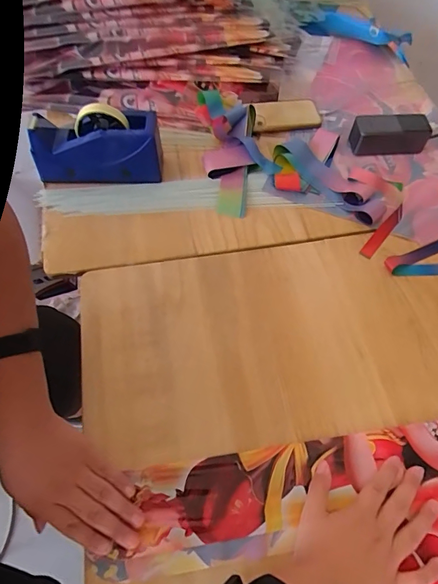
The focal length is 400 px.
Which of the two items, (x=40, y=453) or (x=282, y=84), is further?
(x=282, y=84)

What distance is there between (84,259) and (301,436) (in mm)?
397

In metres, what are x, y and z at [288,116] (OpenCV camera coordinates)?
(0.131, -0.333, 0.761)

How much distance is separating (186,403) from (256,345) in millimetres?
124

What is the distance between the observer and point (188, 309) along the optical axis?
0.57 metres

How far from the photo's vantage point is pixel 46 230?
2.079 ft

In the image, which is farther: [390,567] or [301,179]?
[301,179]

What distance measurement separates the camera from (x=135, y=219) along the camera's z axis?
2.152ft

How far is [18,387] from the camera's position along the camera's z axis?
16.51 inches

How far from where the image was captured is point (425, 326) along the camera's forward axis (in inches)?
22.43

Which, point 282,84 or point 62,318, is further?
point 282,84

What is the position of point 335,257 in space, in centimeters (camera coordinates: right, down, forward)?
(18.4, -5.4, 63.2)

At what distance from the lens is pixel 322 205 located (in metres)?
0.68

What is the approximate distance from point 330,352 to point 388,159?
15.93 inches

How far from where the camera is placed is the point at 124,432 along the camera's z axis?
0.48m

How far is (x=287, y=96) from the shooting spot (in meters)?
0.80

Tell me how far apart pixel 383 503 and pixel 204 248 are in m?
0.41

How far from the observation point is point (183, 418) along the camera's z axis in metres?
0.50

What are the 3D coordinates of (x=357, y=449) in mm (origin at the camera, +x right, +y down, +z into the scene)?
(165, 187, 477)

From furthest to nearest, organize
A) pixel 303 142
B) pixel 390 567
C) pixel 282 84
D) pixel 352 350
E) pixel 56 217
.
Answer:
pixel 282 84 → pixel 303 142 → pixel 56 217 → pixel 352 350 → pixel 390 567

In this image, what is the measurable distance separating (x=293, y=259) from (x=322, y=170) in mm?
193

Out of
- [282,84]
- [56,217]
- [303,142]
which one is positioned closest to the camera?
[56,217]

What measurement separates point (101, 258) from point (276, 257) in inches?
10.58
